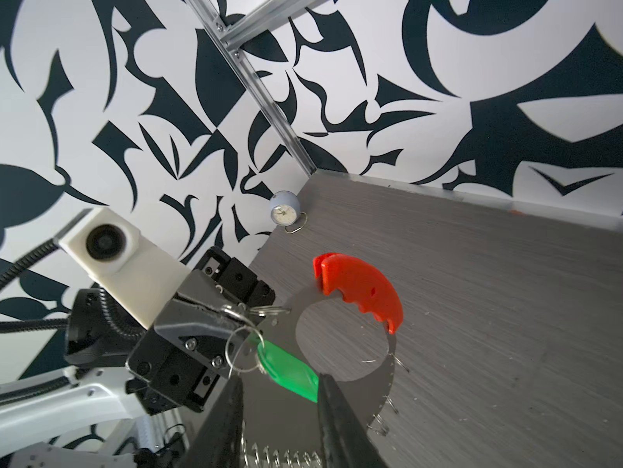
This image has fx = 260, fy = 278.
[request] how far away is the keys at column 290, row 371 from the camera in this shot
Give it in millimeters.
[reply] The depth is 117 mm.
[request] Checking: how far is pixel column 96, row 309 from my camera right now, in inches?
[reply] Depth: 8 in.
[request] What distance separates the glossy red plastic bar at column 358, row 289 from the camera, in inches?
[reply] Somewhere near 7 in.
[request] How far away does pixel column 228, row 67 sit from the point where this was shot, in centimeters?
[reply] Estimated at 65 cm.
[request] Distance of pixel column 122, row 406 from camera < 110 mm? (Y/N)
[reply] N
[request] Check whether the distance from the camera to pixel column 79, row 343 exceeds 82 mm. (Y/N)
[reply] Y
